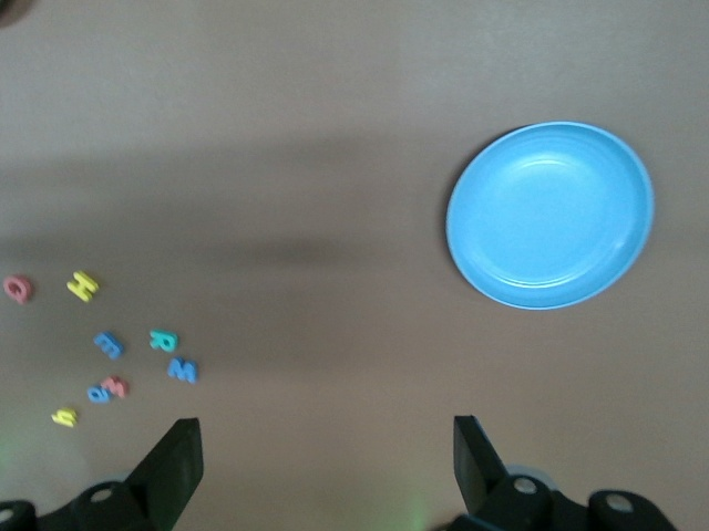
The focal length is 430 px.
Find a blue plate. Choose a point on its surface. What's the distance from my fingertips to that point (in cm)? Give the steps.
Where the fingertips would meet: pixel (328, 423), depth ≈ 16.4 cm
Blue plate: pixel (550, 220), depth ≈ 45.1 cm
Ahead = object depth − fingertip depth = 45.1 − 16.4 = 28.7 cm
Right of the fingertips ≈ 21.4 cm
Down from the fingertips ≈ -10.9 cm
Total distance = √(ahead² + right² + down²) = √(28.7² + 21.4² + (-10.9)²) = 37.4 cm
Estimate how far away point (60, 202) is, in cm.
52.8
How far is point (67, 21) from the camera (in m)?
0.451
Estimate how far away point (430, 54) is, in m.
0.415
